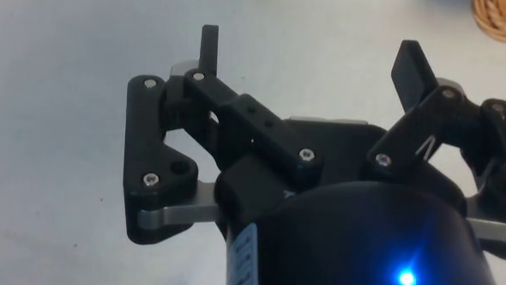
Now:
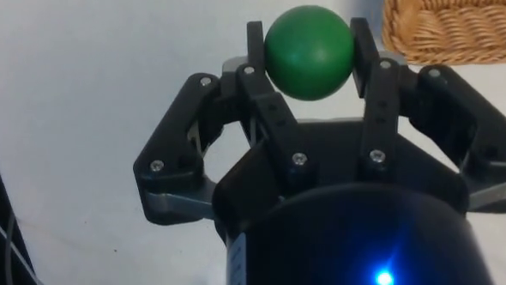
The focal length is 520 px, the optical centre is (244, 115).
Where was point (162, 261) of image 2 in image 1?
[134, 259]
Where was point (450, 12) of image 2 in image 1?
out of view
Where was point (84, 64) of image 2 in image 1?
[35, 17]
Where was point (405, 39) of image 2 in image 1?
[501, 7]
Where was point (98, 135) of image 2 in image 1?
[54, 111]
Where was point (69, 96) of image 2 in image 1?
[15, 59]
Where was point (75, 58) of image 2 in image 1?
[22, 8]
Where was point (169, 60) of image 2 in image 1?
[156, 17]
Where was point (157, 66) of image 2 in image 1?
[139, 24]
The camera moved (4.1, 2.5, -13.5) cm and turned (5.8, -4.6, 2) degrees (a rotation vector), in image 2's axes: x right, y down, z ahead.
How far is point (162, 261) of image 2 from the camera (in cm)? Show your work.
Match in image 1: (134, 259)
Lens distortion: small
Without the rotation = (134, 259) rotated by (-5.8, 4.6, -2) degrees = (180, 318)
Shift in y = 318 - 261 = 57 px
Pixels from centre = 318 - 115 = 203 px
Depth = (focal length * move down - pixels from centre * move ahead) / shift = (520 * 2.5 - 203 * (-13.5)) / 57 = (1300 - (-2740.5)) / 57 = 4040.5 / 57 = 70.9 cm
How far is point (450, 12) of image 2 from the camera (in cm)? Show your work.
Match in image 1: out of view, so can't triangulate
Estimated depth: about 46.6 cm
